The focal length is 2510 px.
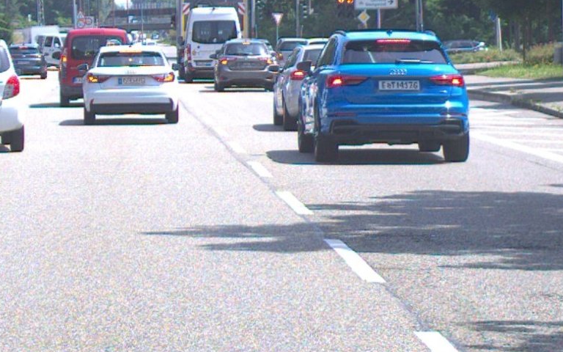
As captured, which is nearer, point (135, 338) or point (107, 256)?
point (135, 338)

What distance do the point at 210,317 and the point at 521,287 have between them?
2.55 metres

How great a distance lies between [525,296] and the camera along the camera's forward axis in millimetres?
14919

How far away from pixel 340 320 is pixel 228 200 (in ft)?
32.1

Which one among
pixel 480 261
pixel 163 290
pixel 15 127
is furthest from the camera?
pixel 15 127

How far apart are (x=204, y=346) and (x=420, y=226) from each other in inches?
320

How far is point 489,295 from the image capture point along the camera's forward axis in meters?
14.9

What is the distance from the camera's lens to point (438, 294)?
14.9 metres

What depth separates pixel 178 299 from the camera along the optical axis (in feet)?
47.4

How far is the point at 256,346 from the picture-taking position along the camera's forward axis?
484 inches

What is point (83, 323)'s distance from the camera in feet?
43.5

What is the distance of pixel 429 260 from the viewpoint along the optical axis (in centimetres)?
1703

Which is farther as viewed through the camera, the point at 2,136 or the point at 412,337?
the point at 2,136

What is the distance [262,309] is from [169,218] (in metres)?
6.59

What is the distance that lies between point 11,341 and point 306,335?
148cm

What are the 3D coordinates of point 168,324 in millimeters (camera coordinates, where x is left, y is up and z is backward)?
(586, -769, -13112)

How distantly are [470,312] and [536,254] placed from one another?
4002mm

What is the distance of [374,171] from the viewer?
28.1m

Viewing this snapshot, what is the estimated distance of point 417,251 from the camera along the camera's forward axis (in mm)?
17857

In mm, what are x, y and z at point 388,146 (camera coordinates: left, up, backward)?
(-1258, 346, -29747)

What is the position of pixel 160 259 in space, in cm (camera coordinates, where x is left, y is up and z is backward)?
(81, -56, -1678)

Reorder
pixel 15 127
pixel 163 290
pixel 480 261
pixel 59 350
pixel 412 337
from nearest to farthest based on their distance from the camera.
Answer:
1. pixel 59 350
2. pixel 412 337
3. pixel 163 290
4. pixel 480 261
5. pixel 15 127
